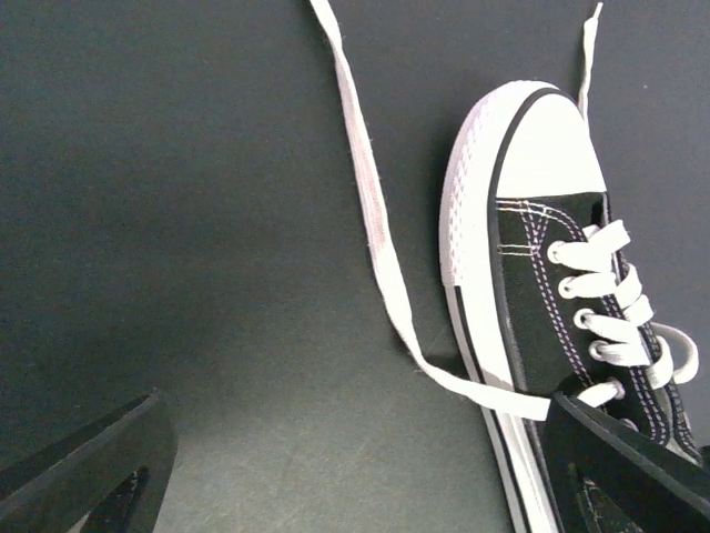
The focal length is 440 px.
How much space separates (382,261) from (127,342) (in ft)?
0.313

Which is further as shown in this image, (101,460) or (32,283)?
(32,283)

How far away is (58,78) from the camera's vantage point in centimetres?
12.2

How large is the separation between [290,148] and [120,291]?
76 millimetres

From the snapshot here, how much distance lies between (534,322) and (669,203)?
9.87 inches

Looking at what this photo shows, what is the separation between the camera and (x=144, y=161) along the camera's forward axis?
132 millimetres

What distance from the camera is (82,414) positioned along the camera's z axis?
4.58 inches

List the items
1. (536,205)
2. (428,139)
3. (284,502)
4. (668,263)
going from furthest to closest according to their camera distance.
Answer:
1. (668,263)
2. (428,139)
3. (536,205)
4. (284,502)

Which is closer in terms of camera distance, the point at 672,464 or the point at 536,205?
the point at 672,464

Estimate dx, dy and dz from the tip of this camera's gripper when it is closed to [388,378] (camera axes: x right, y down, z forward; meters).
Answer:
(0.012, 0.010, 0.078)

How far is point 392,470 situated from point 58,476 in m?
0.132

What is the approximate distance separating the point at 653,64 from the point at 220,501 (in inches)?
17.21

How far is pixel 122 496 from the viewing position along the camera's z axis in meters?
0.081

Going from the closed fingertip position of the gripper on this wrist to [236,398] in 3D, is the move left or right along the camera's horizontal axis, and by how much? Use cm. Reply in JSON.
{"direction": "left", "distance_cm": 3.9}

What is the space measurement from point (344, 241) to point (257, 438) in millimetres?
76

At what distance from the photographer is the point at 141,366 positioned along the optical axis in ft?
0.412

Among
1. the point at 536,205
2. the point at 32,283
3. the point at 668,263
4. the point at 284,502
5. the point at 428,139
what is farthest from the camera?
the point at 668,263

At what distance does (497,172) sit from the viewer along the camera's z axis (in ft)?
0.577

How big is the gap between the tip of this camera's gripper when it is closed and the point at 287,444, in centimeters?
6.2

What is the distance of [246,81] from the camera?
6.04 inches

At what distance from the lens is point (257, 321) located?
0.480ft

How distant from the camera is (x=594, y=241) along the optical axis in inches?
7.26

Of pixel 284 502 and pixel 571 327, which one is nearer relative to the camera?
pixel 284 502

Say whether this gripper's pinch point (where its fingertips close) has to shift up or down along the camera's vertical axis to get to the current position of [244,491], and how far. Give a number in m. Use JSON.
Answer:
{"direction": "down", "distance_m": 0.037}

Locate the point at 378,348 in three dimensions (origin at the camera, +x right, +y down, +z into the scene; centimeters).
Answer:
(0.9, 3.1, 17.2)

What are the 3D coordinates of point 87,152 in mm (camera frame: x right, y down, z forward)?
(-77, -34, 124)

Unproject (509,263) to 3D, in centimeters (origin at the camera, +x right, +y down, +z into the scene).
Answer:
(6.2, -0.3, 17.7)
